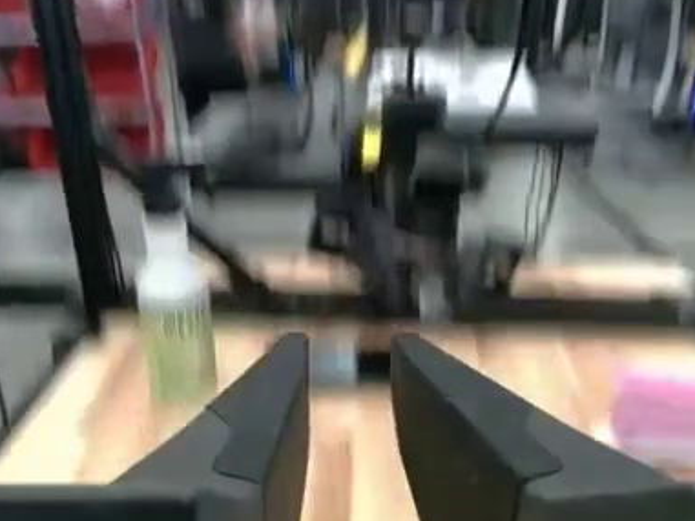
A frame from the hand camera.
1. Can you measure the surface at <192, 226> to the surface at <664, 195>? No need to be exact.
3796 millimetres
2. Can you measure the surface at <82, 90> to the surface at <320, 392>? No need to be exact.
401 millimetres
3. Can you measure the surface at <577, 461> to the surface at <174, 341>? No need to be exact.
514 millimetres
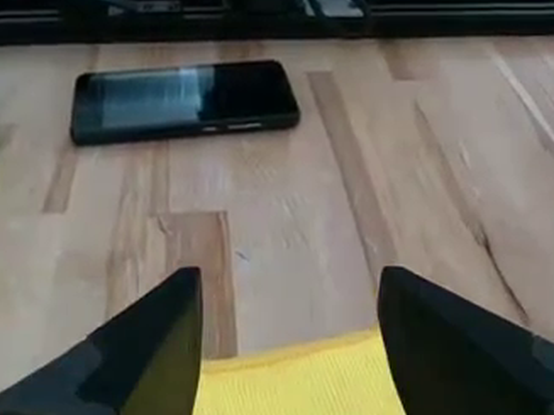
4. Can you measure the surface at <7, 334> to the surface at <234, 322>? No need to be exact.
105 millimetres
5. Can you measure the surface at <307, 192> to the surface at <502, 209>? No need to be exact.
113 millimetres
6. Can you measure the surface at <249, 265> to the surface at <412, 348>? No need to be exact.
196 millimetres
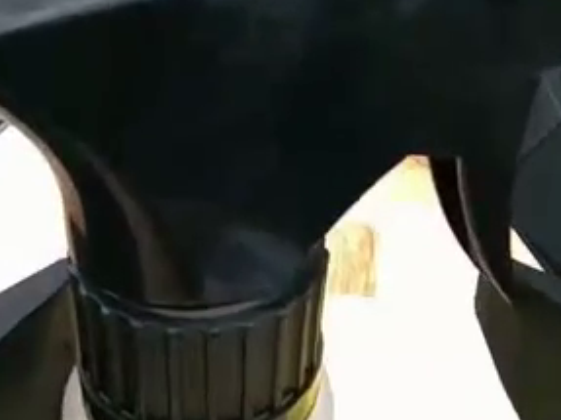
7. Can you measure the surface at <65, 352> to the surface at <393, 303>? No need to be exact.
309 millimetres
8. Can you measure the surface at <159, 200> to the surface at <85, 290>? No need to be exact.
18 millimetres
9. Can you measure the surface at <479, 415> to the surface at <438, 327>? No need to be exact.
60 millimetres
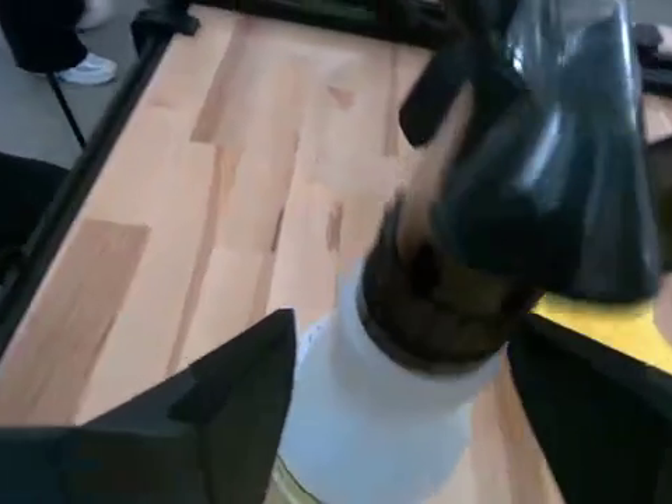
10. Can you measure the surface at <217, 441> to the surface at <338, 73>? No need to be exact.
447 millimetres
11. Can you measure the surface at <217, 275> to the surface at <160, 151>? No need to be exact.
125 millimetres
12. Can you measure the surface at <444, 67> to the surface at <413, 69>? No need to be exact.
288 millimetres
